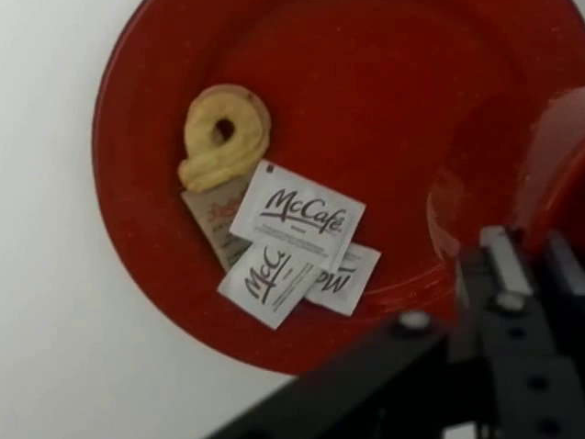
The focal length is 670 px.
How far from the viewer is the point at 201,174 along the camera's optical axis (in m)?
0.338

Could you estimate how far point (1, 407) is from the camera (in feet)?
1.355

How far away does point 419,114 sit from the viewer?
332mm

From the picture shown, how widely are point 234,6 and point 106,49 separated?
2.51 inches

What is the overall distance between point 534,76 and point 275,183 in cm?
14.0

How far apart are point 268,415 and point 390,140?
25.5cm

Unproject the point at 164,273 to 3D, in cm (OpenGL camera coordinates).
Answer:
(-6.5, -2.8, -36.5)

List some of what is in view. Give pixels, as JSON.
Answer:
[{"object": "ring biscuit", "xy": [224, 129]}]

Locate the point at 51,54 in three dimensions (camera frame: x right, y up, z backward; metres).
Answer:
(-0.107, 0.075, -0.325)

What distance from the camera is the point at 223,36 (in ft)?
1.032

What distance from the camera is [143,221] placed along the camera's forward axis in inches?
13.97

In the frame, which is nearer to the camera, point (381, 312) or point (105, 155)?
point (105, 155)

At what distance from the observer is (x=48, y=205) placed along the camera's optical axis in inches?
14.10

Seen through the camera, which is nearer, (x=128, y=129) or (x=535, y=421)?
(x=535, y=421)

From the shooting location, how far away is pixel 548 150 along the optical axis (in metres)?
0.160

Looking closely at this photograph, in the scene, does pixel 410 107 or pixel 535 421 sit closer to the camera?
pixel 535 421

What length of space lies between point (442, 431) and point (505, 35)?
238 mm

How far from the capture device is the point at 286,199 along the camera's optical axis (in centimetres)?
35.2
